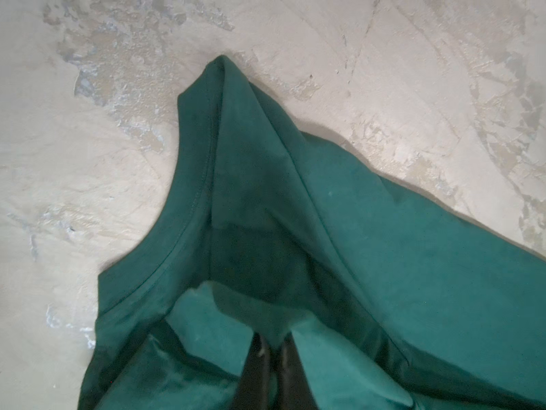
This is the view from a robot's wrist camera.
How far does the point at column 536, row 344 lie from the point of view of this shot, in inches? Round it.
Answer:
11 in
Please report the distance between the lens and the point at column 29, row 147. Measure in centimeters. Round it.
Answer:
16 cm
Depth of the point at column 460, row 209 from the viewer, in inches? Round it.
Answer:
9 in
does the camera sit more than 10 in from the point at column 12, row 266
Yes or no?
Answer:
No
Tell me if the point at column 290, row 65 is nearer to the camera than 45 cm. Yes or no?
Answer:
Yes
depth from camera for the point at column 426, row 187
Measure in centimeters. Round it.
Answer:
23 cm
